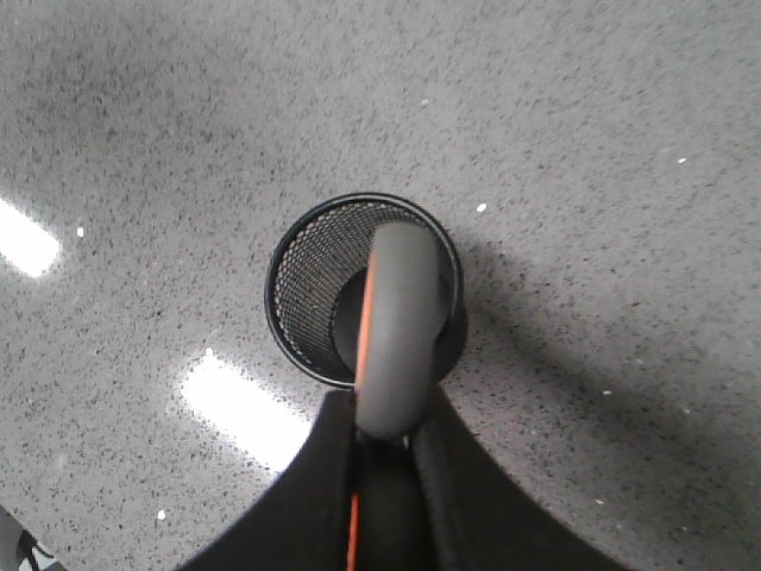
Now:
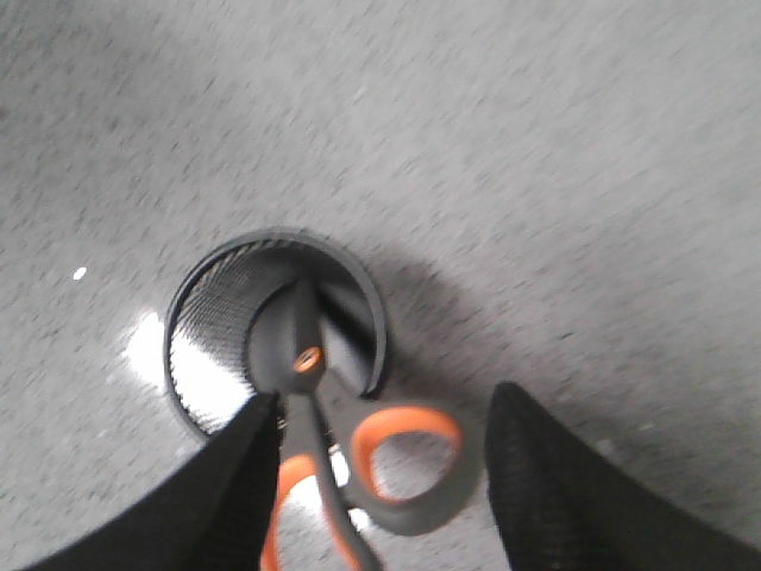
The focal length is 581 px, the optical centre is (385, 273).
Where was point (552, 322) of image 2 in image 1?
[618, 291]
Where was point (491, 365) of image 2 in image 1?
[564, 332]
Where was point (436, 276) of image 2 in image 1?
[506, 253]
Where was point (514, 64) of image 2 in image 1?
[563, 71]
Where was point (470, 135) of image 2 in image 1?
[527, 132]
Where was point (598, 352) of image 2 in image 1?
[666, 315]
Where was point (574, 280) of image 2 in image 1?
[636, 251]
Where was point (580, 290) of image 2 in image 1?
[643, 261]
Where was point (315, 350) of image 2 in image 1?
moved
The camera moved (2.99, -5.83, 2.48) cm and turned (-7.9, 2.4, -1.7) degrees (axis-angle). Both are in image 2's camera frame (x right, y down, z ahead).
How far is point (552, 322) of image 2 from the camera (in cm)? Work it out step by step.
Match in image 1: (618, 291)
Lens distortion: small
Without the rotation = (618, 291) rotated by (7.9, -2.4, 1.7) degrees = (592, 217)
Disparity in y = 217 - 322 = -105 px
Pixels from centre = 217 - 273 = -56 px
Depth = (focal length × move down - pixels from centre × move ahead) / disparity = (581 × (-5.83) - (-56) × 2.48) / (-105) = (-3387.23 - (-138.88)) / (-105) = -3248.35 / (-105) = 30.9 cm
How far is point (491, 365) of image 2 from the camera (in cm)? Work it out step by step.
Match in image 1: (564, 332)
Lens distortion: small
Without the rotation = (564, 332) rotated by (7.9, -2.4, 1.7) degrees = (536, 256)
Disparity in y = 256 - 365 = -109 px
Pixels from centre = 256 - 273 = -17 px
Depth = (focal length × move down - pixels from centre × move ahead) / disparity = (581 × (-5.83) - (-17) × 2.48) / (-109) = (-3387.23 - (-42.16)) / (-109) = -3345.07 / (-109) = 30.7 cm
